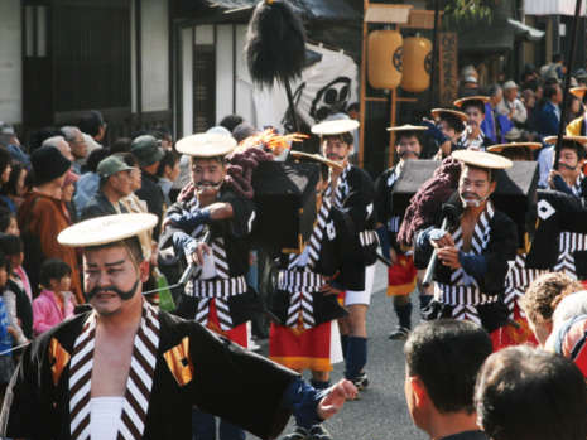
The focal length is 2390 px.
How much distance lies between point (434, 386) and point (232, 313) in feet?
22.6

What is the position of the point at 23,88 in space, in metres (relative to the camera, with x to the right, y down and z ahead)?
(-2.59, -1.26, 22.88)

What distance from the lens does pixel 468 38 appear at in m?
46.2

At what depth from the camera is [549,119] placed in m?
35.0

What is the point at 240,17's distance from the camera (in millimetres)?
29810

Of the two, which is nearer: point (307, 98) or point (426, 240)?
point (426, 240)

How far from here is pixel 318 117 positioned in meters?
34.0

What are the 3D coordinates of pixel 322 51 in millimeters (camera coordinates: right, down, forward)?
(408, -2378, 33531)

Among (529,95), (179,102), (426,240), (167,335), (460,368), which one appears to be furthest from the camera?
(529,95)

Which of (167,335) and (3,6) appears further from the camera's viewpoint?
(3,6)

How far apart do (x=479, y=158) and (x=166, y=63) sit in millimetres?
15446

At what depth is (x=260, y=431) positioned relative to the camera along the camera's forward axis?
26.4ft

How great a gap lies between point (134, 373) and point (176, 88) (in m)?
21.0

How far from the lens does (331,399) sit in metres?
7.55

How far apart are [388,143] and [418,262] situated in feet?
84.9

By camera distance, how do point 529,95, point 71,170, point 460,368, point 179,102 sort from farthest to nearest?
1. point 529,95
2. point 179,102
3. point 71,170
4. point 460,368

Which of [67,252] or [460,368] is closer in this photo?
[460,368]

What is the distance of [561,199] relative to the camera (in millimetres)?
16680

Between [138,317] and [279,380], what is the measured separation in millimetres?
521

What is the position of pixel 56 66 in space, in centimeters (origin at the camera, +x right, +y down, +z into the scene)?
(-234, -152, 2360)

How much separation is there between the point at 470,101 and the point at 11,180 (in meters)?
10.6

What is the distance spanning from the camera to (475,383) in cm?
645

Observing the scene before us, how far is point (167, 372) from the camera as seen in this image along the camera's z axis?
788cm
